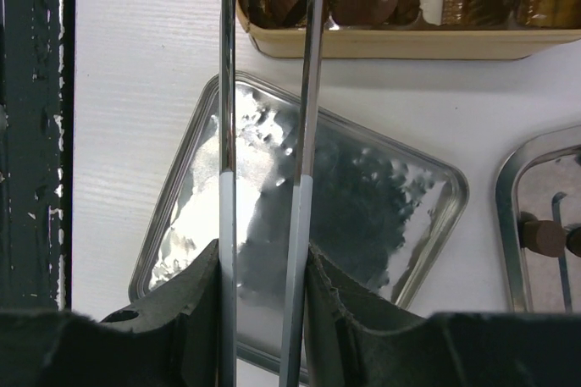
Q: How far off is the silver tray seen at column 557, row 185 from the hand's fingertips? A rough figure will do.
A: about 9 inches
